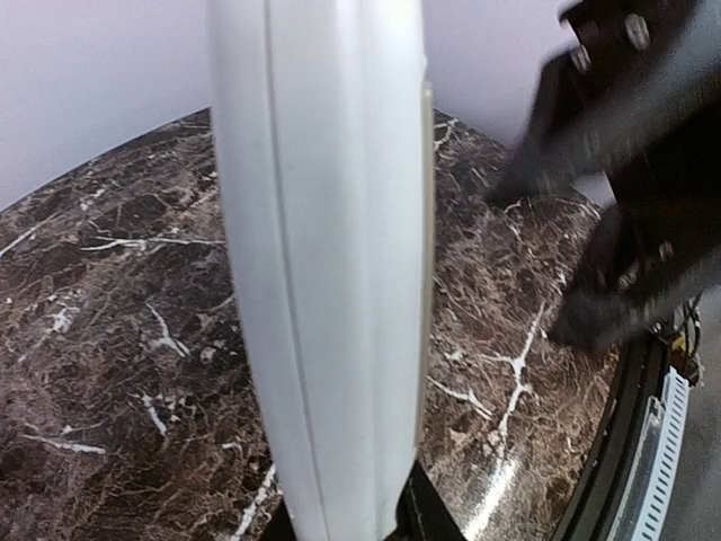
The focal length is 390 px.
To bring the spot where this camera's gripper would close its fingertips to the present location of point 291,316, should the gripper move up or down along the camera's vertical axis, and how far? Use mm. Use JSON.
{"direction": "up", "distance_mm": 50}

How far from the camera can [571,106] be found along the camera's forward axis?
9.0 cm

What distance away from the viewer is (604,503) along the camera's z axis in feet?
0.850

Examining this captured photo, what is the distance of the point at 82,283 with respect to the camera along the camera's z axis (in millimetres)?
331

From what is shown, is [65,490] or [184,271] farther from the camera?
[184,271]

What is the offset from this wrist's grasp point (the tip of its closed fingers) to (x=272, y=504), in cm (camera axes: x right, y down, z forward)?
(-6.0, 11.4, 14.9)

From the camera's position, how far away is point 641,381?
1.152 feet

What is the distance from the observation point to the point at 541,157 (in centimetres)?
6.5

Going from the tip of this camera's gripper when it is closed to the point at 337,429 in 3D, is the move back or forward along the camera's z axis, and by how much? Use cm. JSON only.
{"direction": "back", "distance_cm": 5.2}

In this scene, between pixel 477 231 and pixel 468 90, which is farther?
pixel 468 90

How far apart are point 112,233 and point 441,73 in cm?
68.9

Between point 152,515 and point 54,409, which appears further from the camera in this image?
point 54,409

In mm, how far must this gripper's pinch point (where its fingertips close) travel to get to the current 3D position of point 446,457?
226

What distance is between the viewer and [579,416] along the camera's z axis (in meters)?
0.318

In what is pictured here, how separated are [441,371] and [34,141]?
1.944ft

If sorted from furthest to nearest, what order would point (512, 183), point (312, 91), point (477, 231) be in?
1. point (477, 231)
2. point (512, 183)
3. point (312, 91)

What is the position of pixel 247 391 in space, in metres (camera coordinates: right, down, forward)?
(-0.085, 0.097, 0.297)

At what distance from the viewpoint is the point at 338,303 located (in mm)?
35

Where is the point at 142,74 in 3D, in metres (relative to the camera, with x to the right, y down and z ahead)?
(-0.319, -0.301, 0.478)

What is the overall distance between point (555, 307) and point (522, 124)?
1.404 ft

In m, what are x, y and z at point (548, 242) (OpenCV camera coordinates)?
(0.269, -0.040, 0.482)

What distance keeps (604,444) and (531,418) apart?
0.304 ft

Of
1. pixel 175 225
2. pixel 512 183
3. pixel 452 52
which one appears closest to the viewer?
pixel 512 183

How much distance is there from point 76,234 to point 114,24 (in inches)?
11.90

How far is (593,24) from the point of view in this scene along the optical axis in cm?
9.2

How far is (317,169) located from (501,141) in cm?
80.0

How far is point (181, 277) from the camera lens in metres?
0.358
